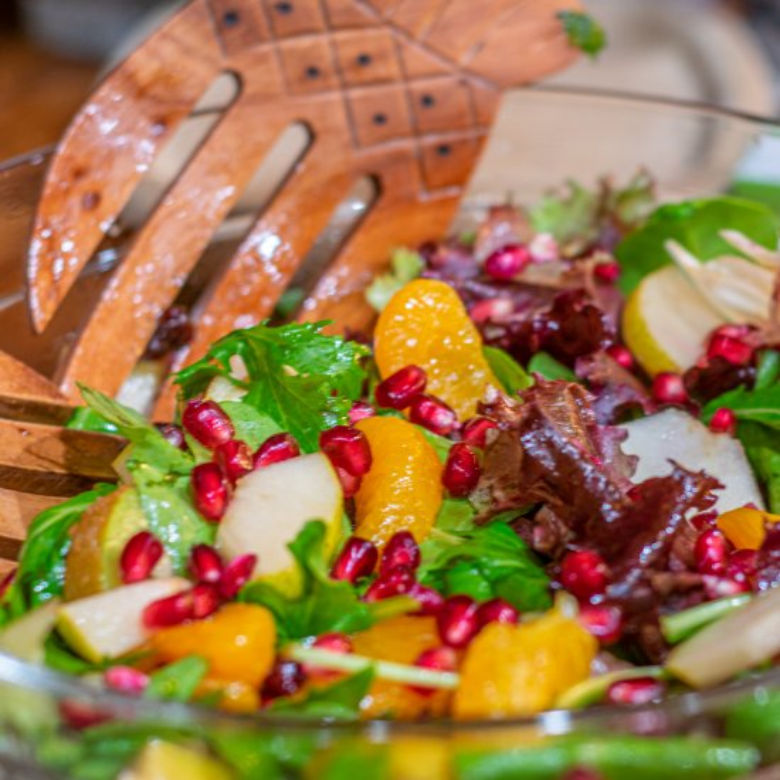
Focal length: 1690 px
> Which is more close to camera, the mandarin orange segment at (434, 343) or the pomegranate seed at (210, 491)? Answer in JSON.
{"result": "pomegranate seed"}
> What's the distance from my viewpoint to the pear slice at (281, 515) (inches)? No need to be exact. Answer in JSON.
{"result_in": 12}
> What is the depth value of the surface at (185, 460) (inches)? No need to be exact. Answer in JSON.
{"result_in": 13}
> distance from camera to the salad greens at (285, 375) (inches)? No need to be exact. Answer in JSON.
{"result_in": 14}
> The surface at (311, 247) and the surface at (594, 508): which is further from the camera? Answer in JSON.
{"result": "surface at (311, 247)"}
